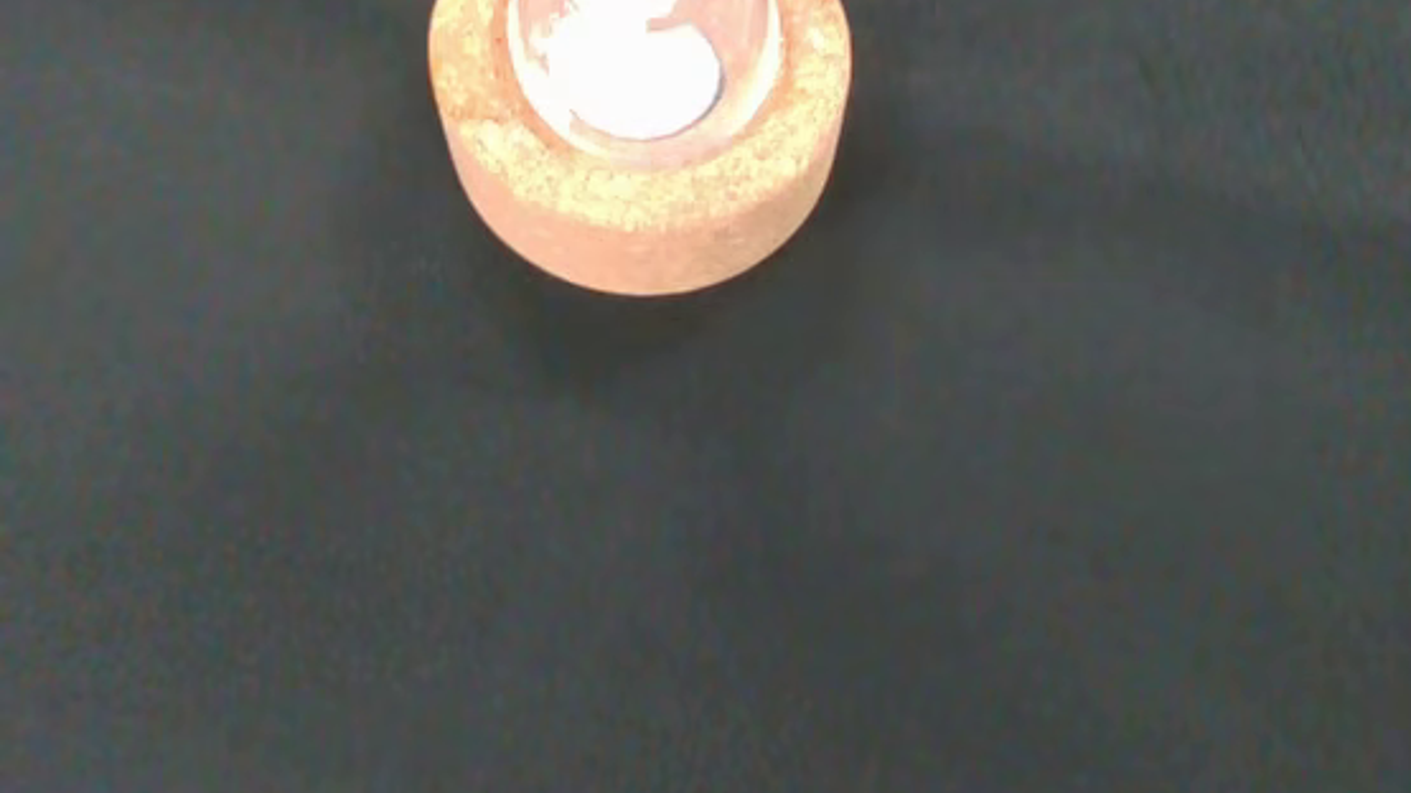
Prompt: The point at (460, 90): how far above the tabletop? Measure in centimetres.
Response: 2.9

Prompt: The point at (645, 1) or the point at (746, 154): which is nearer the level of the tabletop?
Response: point at (746, 154)

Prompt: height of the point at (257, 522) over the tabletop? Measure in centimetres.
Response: 0.0

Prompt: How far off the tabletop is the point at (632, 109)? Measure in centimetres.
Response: 3.5

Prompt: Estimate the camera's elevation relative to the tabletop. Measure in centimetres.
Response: 28.3

